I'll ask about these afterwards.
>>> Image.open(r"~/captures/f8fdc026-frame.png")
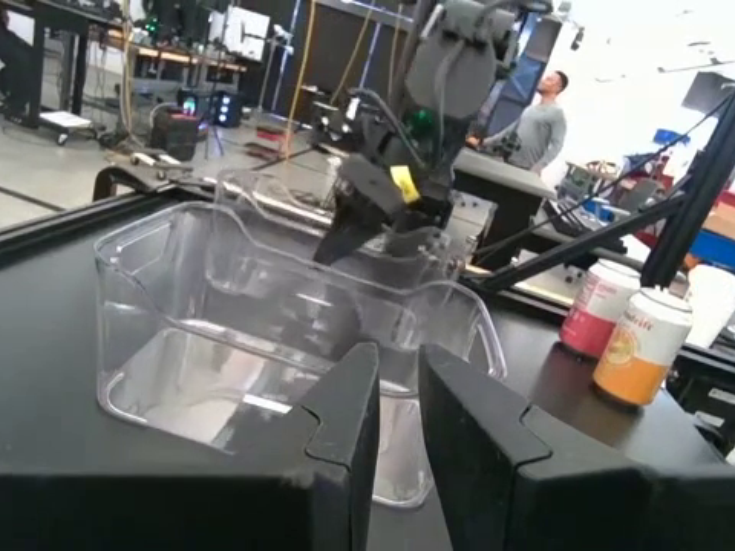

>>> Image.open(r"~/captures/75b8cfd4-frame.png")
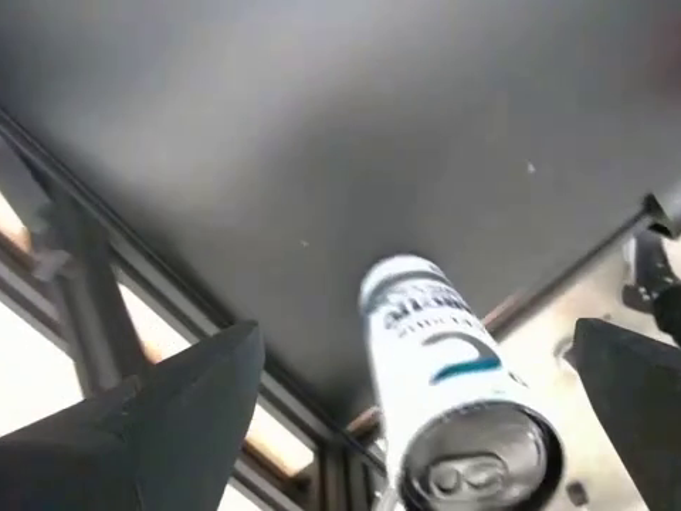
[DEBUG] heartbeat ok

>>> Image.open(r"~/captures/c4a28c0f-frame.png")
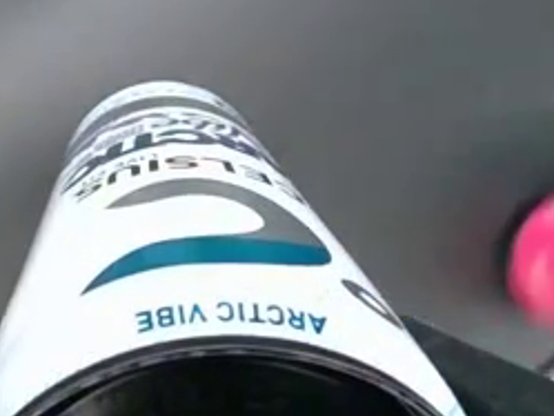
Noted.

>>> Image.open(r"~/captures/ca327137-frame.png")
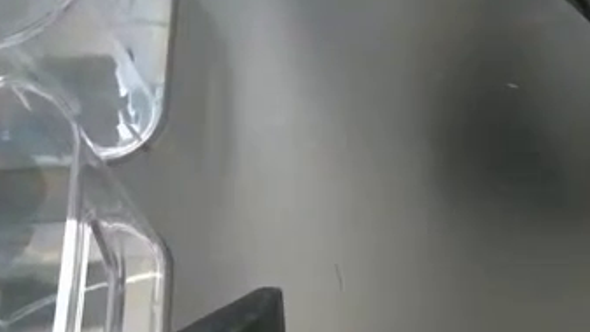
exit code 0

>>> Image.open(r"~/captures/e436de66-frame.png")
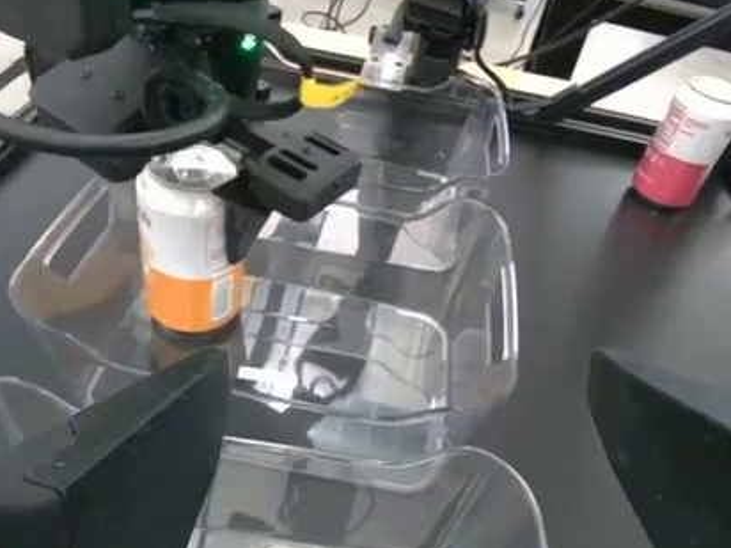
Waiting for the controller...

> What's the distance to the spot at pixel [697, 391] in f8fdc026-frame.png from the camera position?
0.80 metres.
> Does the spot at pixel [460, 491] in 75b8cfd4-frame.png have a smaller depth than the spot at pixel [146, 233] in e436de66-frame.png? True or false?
True.
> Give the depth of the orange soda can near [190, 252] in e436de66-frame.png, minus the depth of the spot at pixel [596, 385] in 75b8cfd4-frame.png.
0.25 metres.
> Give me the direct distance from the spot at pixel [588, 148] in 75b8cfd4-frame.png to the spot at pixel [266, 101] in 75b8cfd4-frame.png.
0.19 metres.
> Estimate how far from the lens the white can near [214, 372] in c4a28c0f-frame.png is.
0.07 metres.
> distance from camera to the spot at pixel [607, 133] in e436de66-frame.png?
0.72 metres.
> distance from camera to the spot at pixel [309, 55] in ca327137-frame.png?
0.32 metres.
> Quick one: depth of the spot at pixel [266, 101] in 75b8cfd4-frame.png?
0.26 metres.
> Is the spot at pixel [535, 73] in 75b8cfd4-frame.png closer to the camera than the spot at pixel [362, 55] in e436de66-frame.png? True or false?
True.
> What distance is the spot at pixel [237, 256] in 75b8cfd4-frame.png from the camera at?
0.29 metres.
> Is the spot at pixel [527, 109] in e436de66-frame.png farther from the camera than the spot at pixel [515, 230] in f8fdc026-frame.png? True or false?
False.
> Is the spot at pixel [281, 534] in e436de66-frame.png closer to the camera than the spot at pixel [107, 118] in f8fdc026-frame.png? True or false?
True.
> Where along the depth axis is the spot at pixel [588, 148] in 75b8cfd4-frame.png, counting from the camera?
0.27 metres.
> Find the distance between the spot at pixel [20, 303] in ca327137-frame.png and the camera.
0.28 metres.
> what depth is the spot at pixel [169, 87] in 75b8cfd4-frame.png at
0.26 metres.
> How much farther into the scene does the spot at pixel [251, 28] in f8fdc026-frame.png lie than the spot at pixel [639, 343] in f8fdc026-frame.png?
3.14 metres.
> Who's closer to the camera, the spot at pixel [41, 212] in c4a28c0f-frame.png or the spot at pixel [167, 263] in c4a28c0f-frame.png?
The spot at pixel [167, 263] in c4a28c0f-frame.png.
